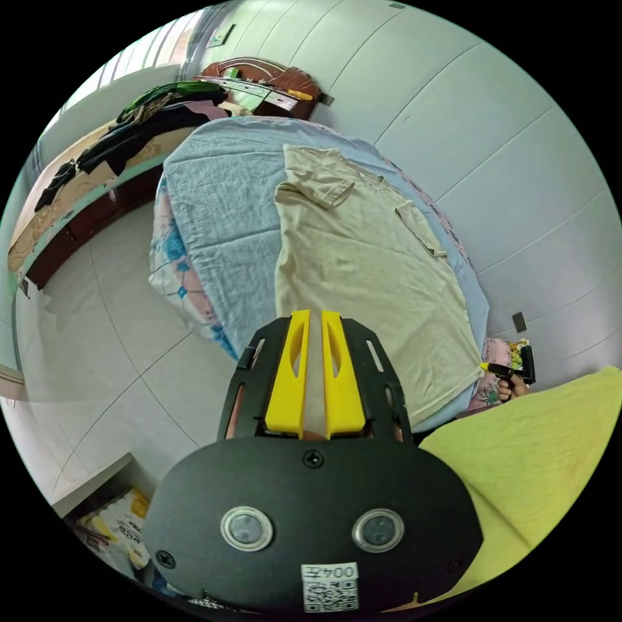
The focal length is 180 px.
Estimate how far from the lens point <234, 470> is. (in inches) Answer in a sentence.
It's roughly 1.6 inches from the lens.
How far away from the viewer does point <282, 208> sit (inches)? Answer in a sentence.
That's 13.0 inches.
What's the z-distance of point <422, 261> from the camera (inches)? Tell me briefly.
Approximately 20.5 inches.
